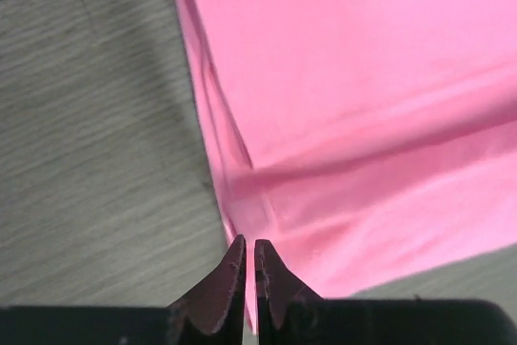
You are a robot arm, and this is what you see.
I want to know how far the pink cloth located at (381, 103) is from the camera. Give it in mm. Just the number.

198

what sideways move puts the gripper in line with the pink cloth? Give it in mm. Just the number. Count left as positive.

-68

